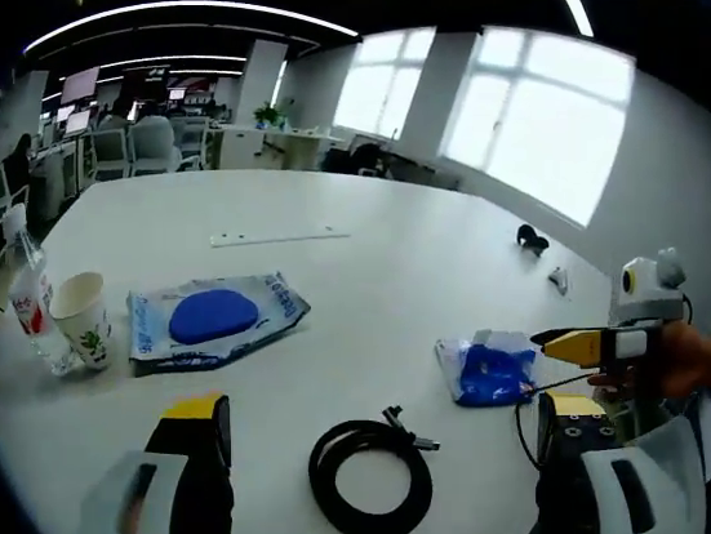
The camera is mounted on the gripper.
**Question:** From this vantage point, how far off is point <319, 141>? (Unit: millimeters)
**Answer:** 3090

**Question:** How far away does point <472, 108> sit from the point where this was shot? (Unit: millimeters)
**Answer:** 2362

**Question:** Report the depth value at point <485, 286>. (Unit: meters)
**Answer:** 0.542

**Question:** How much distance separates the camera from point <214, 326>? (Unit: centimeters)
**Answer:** 26.8

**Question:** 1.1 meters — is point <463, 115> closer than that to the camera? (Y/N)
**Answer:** N

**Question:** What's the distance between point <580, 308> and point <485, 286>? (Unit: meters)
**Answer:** 0.380

